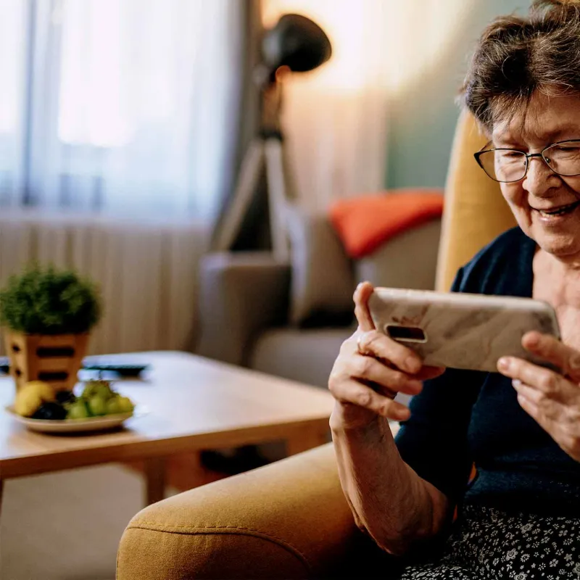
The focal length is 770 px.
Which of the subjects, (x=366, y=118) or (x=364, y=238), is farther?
(x=366, y=118)

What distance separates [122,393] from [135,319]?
1.60 meters

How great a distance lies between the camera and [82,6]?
9.10 feet

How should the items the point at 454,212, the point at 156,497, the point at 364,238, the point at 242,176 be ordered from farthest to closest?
the point at 242,176 → the point at 364,238 → the point at 156,497 → the point at 454,212

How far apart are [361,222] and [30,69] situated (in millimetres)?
1272

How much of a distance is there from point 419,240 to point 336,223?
0.30m

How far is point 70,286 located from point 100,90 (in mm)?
1664

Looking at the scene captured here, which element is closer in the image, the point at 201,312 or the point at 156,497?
the point at 156,497

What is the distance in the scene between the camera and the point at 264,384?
5.31ft

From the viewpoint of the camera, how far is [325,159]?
3490mm

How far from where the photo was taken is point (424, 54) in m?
3.37

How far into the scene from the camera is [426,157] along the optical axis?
3381 mm

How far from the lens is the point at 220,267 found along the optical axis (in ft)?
8.57

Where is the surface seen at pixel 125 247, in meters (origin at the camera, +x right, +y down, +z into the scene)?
(-0.64, -0.17, 3.00)

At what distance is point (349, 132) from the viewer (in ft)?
11.5

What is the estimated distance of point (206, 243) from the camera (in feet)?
10.5

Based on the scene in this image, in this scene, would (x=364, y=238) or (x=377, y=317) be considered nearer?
(x=377, y=317)

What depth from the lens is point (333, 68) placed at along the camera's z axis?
346 cm

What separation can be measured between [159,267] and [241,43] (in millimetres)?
990

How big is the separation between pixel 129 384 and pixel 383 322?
100 cm

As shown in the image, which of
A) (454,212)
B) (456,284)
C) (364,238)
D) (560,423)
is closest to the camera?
(560,423)

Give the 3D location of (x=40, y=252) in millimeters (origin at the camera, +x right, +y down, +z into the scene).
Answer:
(-909, -136, 2811)

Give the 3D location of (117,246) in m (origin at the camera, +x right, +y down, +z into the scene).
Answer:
(-0.67, -0.17, 2.98)
